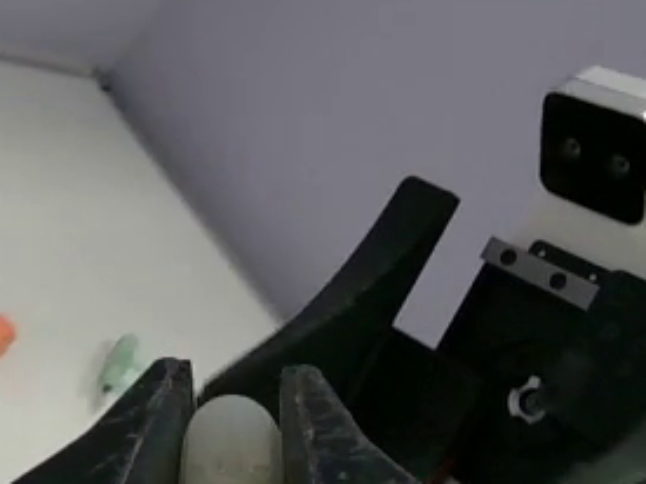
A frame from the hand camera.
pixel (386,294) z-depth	29cm
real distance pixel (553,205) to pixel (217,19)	76cm
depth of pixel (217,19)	101cm
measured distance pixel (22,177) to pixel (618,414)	60cm
